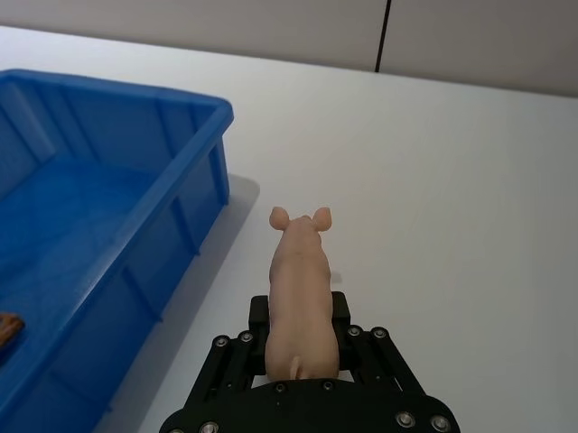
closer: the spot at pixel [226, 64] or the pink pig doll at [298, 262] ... the pink pig doll at [298, 262]
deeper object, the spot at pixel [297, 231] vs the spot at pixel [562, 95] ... the spot at pixel [562, 95]
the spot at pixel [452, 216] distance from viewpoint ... 10 in
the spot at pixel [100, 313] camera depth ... 6 in
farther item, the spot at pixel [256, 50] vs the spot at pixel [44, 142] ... the spot at pixel [256, 50]
